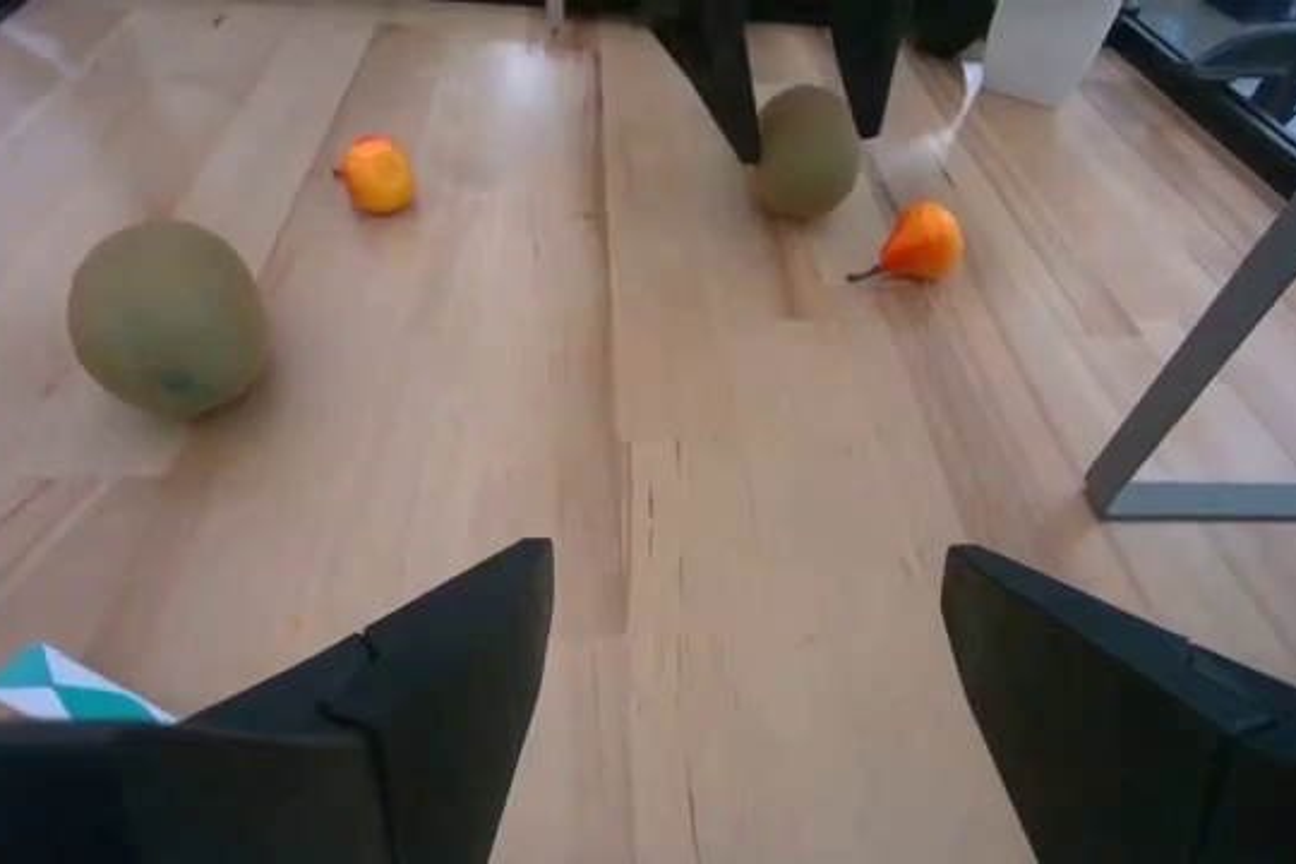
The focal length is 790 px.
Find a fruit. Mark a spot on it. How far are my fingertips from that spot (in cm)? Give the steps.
Where the fingertips would meet: at (770, 571), depth ~ 10.9 cm
Fruit: at (166, 315), depth ~ 22.7 cm
Ahead = object depth - fingertip depth = 22.7 - 10.9 = 11.8 cm
Right of the fingertips ~ -16.4 cm
Down from the fingertips ~ -5.4 cm
Total distance = sqrt(ahead**2 + right**2 + down**2) = sqrt(11.8**2 + (-16.4)**2 + (-5.4)**2) = 20.9 cm
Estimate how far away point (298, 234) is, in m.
0.330
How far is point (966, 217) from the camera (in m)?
0.391
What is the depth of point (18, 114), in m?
0.375
